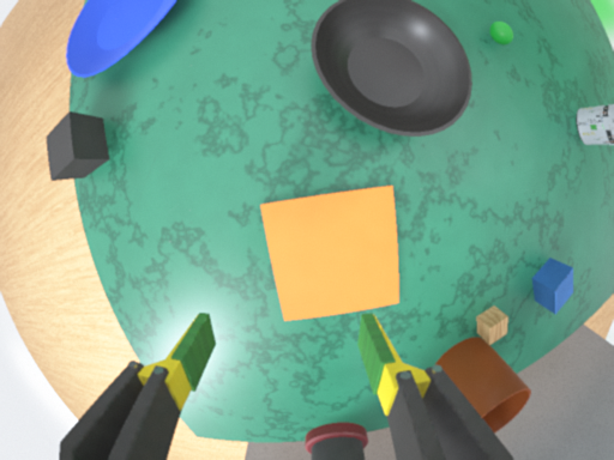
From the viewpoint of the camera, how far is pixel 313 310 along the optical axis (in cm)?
20.6

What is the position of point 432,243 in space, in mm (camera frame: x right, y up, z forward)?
(112, -12, 198)

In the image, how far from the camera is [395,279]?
200mm

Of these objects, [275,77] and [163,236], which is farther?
[163,236]

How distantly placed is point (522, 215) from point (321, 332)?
24.9 cm

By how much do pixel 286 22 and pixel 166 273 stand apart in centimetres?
25.8

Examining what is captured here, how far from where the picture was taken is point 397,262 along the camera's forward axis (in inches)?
7.74

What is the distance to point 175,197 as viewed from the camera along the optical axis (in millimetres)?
190

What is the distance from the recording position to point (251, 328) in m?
0.217

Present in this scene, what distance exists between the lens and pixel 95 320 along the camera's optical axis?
1.220m

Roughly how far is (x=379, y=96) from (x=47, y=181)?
212.7cm

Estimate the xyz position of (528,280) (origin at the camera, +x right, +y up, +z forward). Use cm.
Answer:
(27.4, -6.3, 20.7)

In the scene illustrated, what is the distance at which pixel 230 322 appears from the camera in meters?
0.216

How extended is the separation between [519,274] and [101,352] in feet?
7.927

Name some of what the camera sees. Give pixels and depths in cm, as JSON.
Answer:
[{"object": "block", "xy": [492, 325], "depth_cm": 19.1}, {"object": "tile", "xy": [333, 252], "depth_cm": 19.5}, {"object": "cube", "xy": [76, 146], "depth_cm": 13.6}, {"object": "mug", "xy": [486, 381], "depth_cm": 15.6}, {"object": "bowl", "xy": [392, 65], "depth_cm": 16.1}, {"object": "ball", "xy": [498, 35], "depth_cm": 13.4}]

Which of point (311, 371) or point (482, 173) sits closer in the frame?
point (482, 173)

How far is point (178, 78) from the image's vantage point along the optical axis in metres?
0.167

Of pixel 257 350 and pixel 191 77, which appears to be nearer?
pixel 191 77
